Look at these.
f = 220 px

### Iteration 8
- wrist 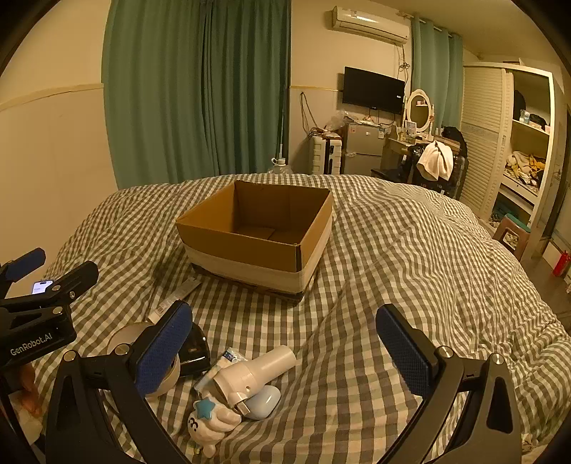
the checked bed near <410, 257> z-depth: 329 millimetres
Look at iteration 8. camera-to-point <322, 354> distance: 238 millimetres

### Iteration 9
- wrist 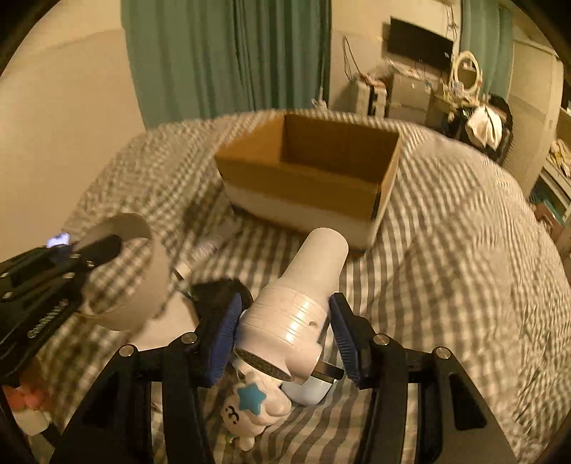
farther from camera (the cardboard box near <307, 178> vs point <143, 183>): point <143, 183>
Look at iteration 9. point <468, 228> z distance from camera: 221 millimetres
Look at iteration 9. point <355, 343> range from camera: 74 millimetres
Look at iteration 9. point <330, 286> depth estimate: 120 millimetres
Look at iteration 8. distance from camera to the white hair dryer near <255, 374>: 210 millimetres
